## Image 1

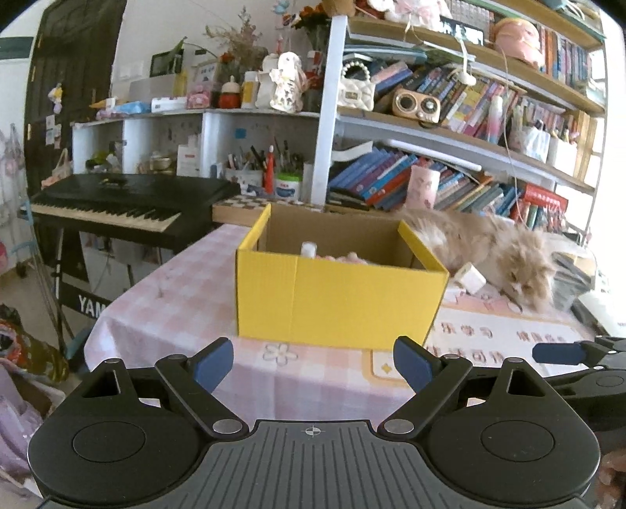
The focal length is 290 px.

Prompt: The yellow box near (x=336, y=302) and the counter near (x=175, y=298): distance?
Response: 241 millimetres

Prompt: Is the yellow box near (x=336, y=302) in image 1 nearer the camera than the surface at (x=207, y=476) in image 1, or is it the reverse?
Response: the surface at (x=207, y=476) in image 1

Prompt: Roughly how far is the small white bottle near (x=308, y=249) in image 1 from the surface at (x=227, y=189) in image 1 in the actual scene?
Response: 592 millimetres

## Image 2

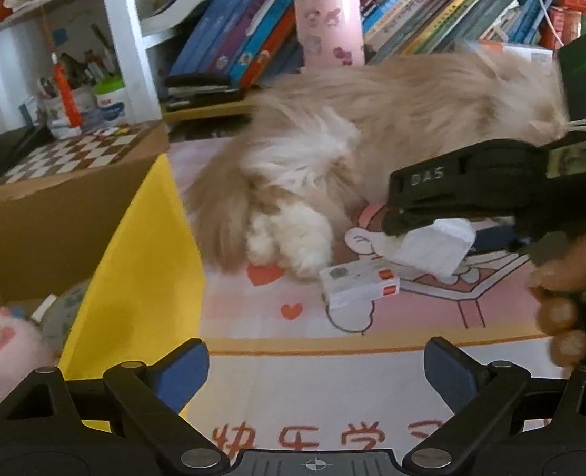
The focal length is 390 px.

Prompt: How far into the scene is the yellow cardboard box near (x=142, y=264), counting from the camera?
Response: 201 millimetres

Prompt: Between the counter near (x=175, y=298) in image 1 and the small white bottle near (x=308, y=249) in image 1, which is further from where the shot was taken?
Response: the counter

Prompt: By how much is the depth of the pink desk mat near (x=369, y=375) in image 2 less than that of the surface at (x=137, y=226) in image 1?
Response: 377 millimetres

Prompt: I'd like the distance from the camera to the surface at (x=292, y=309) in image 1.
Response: 323 millimetres

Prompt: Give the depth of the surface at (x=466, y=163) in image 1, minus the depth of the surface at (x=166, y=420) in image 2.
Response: 674 millimetres

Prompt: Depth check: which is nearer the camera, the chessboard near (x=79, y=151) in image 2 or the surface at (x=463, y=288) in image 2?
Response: the surface at (x=463, y=288) in image 2

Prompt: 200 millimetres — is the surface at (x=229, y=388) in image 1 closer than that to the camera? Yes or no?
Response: no

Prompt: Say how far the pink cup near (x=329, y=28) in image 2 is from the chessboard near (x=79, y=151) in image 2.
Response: 384 millimetres

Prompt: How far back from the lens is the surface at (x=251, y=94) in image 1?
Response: 750 millimetres

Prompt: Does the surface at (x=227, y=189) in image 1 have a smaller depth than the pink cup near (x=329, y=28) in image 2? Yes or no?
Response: no

